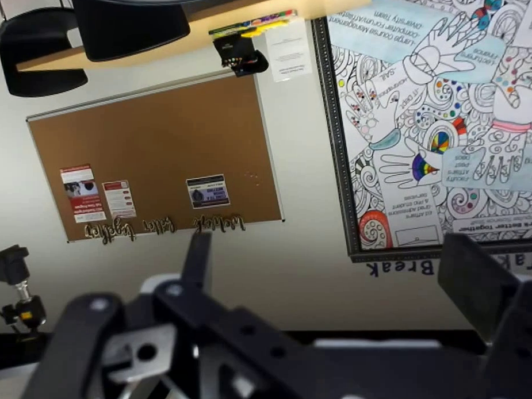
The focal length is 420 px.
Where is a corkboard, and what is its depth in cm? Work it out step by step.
Pixel: (156, 147)
Endpoints: (140, 96), (165, 216)
Size in the image = √((165 − 140)² + (216 − 96)²) = 123 px
True size ≈ 90.2 cm
Depth = focal length × true size / size in the image = 420 × 90.2 / 123 = 308.0 cm
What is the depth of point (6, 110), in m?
3.384
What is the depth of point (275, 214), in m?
2.955
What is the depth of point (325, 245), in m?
2.915
